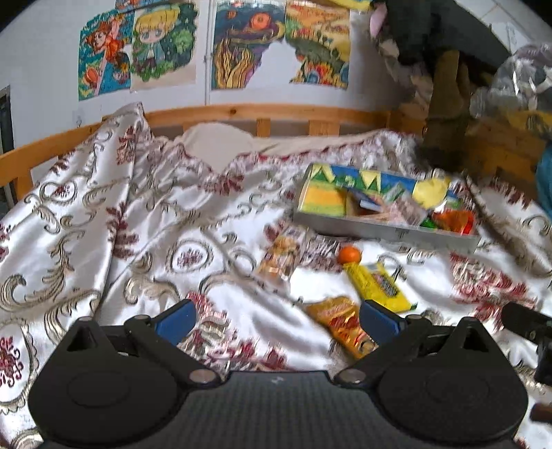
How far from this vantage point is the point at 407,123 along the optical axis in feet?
2.735

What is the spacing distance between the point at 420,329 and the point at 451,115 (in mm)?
678

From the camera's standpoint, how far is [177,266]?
30.9 centimetres

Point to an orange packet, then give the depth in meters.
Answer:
(341, 323), 0.249 meters

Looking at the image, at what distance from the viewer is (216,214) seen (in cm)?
46.9

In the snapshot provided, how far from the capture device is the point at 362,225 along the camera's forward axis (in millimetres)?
409

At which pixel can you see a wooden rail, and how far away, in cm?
(241, 114), 81.3 cm

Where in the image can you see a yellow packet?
(377, 286)

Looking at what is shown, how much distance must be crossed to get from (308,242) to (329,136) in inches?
25.43

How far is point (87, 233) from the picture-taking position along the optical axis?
281 millimetres

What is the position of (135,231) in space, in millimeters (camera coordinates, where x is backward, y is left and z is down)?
(-363, 229, -14)

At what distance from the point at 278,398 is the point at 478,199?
1.994ft

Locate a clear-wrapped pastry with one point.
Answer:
(281,257)

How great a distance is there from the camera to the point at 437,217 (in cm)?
43.8

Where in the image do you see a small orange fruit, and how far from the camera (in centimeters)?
[348, 255], 36.2 centimeters

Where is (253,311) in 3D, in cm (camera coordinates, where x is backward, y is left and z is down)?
(-25.0, 2.5, 7.2)

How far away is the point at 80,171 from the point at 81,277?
299 mm

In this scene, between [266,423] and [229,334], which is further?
[229,334]

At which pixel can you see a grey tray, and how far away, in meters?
(379, 232), 0.404 meters

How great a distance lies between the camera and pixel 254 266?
35.2cm

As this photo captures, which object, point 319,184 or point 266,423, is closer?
point 266,423

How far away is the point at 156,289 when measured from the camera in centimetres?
26.2

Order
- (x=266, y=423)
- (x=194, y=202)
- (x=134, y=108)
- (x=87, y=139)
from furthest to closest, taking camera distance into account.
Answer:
(x=134, y=108) > (x=87, y=139) > (x=194, y=202) > (x=266, y=423)
